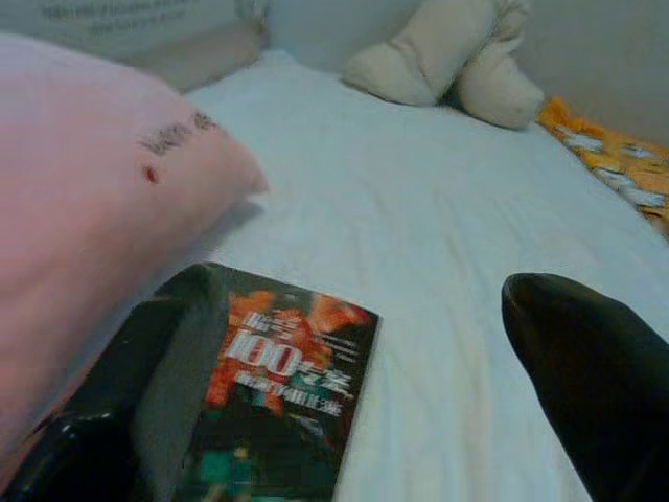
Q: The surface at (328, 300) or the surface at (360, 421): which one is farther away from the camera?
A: The surface at (328, 300)
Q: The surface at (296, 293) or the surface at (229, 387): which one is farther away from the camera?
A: The surface at (296, 293)
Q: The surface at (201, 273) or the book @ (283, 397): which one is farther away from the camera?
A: The book @ (283, 397)
